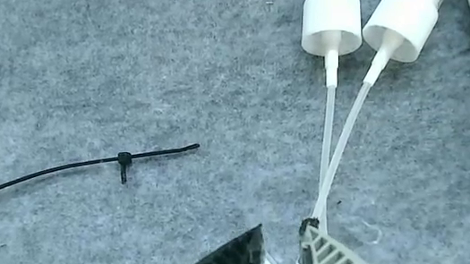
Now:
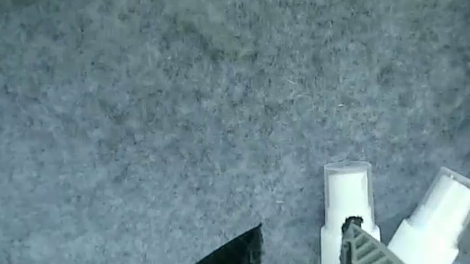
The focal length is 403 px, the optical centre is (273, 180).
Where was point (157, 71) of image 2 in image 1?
out of view
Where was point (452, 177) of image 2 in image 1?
out of view
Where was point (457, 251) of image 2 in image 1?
[437, 15]
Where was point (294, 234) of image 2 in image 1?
[282, 32]
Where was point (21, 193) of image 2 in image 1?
[42, 2]
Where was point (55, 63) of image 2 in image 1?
out of view
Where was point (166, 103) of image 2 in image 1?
out of view
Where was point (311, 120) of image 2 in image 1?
out of view
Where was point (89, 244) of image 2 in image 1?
[88, 47]
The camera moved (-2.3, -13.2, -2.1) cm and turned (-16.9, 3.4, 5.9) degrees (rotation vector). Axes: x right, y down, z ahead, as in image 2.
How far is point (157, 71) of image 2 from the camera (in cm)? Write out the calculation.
In image 1: out of view, so can't triangulate
Depth by eye ≈ 15.9 cm
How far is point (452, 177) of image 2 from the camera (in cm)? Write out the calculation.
In image 1: out of view, so can't triangulate
Depth by eye ≈ 14.4 cm
